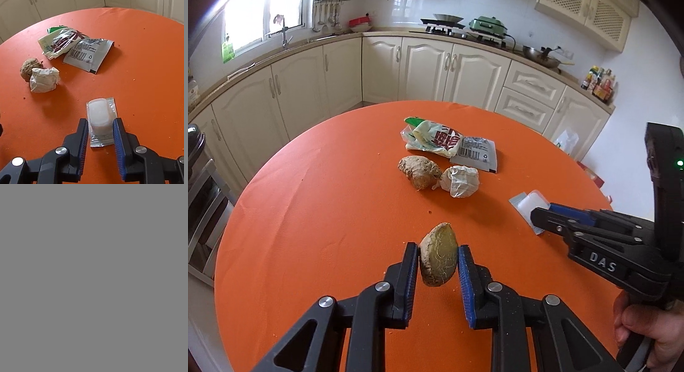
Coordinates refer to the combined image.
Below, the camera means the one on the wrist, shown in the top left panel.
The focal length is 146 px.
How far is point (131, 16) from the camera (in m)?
0.263
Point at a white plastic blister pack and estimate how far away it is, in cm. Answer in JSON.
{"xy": [101, 116], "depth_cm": 12.9}
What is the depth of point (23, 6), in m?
1.088
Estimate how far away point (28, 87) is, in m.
0.197
